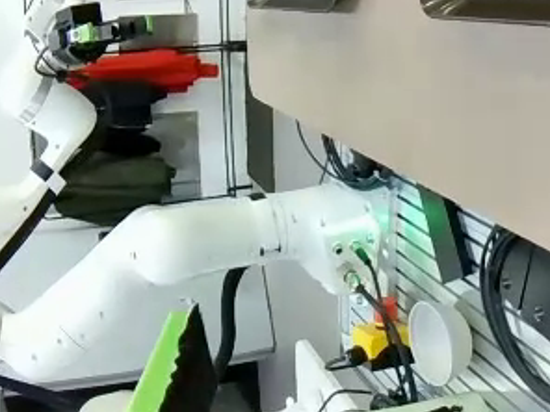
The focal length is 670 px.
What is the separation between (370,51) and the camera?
0.676 metres

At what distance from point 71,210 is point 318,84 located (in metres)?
3.612

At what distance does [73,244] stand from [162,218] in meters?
3.705

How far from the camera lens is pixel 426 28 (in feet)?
1.853

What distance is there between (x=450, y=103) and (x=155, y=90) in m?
3.758

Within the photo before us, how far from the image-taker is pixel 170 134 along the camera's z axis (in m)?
4.587

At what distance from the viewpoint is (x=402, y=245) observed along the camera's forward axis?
3.265 feet

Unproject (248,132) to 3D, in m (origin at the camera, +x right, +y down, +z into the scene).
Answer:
(-0.192, -0.505, 4.671)

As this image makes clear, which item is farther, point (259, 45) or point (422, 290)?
point (259, 45)

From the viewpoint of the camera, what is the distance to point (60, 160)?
1.081 metres

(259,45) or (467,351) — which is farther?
(259,45)

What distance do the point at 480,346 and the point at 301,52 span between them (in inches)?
17.64

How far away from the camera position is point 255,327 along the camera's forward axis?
4729mm

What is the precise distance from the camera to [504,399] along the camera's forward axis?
782mm

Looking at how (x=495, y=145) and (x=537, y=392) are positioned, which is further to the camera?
(x=537, y=392)

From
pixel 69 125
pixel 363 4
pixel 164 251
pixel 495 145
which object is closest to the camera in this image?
pixel 495 145

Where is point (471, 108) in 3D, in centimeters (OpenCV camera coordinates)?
(15.6, -7.7, 51.7)

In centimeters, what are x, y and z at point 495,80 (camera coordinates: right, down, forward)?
(16.4, -9.3, 47.9)

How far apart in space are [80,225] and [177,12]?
5.093 ft

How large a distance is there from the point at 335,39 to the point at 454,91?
0.262 m

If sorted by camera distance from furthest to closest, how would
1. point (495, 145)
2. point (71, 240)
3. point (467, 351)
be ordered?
point (71, 240)
point (467, 351)
point (495, 145)

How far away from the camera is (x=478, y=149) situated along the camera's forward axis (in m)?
0.515

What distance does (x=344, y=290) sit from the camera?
1069 millimetres
